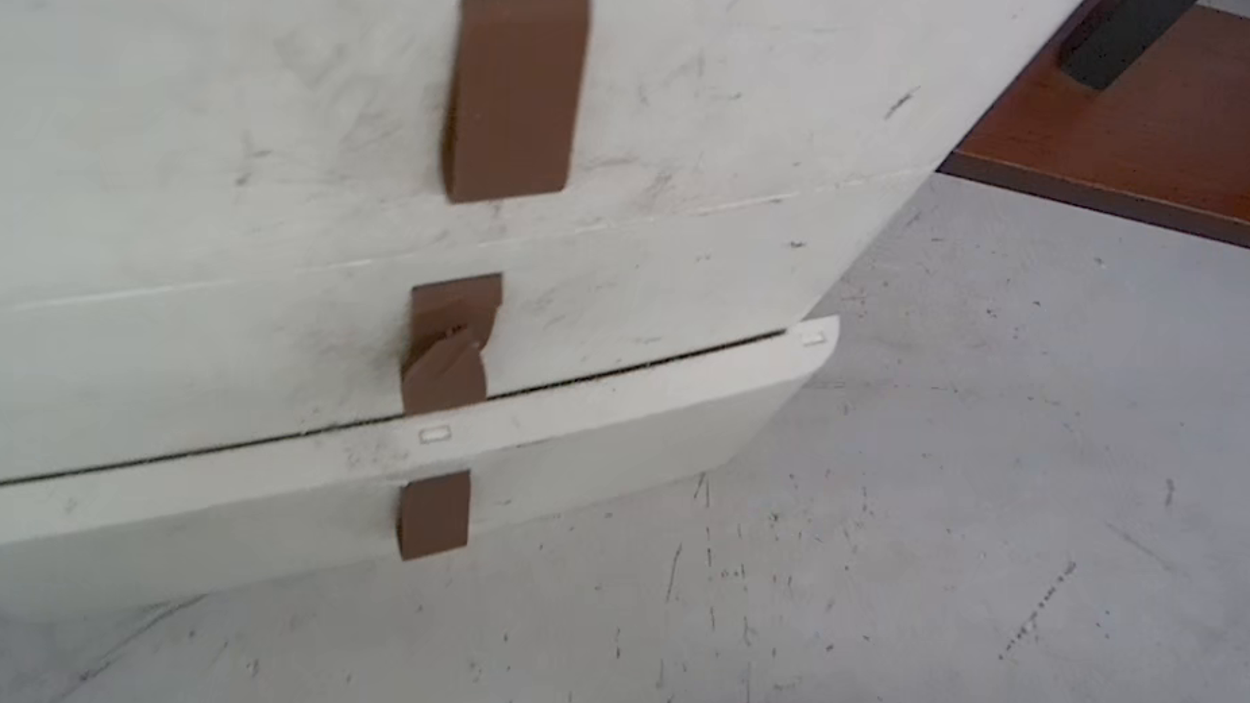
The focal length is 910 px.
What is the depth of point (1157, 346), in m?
0.411
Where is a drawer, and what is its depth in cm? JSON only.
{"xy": [60, 545], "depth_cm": 22.5}
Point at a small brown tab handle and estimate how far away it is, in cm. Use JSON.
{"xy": [519, 80], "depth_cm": 13.9}
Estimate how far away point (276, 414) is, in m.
0.222
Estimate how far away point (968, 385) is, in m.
0.380
